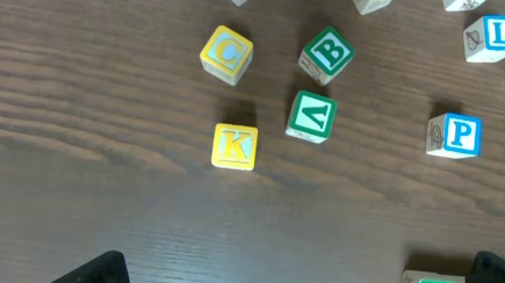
Can you tell whether the yellow-topped cube near (x=235, y=144) is broader than 4.5 cm?
a: No
b: Yes
Answer: a
Estimate depth: the yellow-topped cube near (x=235, y=144).
a: 15.0 cm
b: 26.9 cm
Answer: b
